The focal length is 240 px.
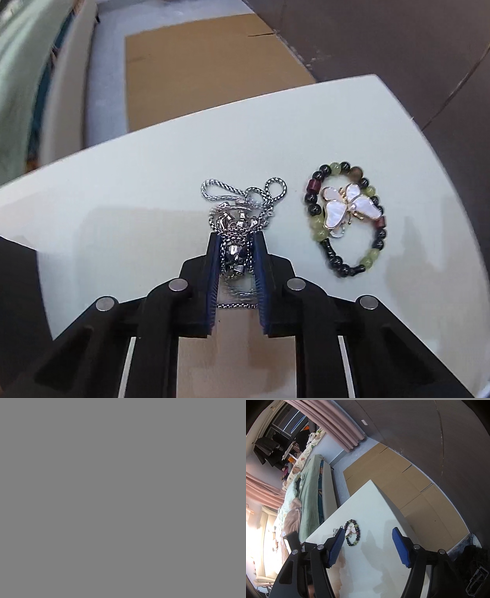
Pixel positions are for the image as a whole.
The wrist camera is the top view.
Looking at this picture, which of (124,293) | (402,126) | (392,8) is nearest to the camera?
(124,293)

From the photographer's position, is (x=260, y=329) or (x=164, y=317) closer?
(x=164, y=317)

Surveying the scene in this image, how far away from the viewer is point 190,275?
3.47 inches

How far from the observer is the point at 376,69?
0.526m

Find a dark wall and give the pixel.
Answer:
(410,7)

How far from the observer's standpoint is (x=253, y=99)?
17.6cm

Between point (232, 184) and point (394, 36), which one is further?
point (394, 36)

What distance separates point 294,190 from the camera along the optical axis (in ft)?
0.498

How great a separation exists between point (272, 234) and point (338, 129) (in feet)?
0.323

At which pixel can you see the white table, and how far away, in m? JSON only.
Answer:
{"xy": [117, 210], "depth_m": 0.137}

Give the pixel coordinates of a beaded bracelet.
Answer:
(345,218)

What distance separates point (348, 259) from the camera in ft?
0.453

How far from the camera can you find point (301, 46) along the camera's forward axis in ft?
2.614

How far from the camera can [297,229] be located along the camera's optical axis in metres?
0.143

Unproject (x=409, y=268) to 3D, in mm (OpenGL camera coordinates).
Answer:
(119, -52, -138)

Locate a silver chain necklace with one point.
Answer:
[238,202]

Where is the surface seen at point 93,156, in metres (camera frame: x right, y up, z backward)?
(-0.110, 0.029, -0.148)

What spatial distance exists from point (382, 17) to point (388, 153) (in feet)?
1.806

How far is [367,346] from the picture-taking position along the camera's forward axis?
0.051 metres

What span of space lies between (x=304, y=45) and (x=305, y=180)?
0.878m

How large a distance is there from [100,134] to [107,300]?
0.774 m
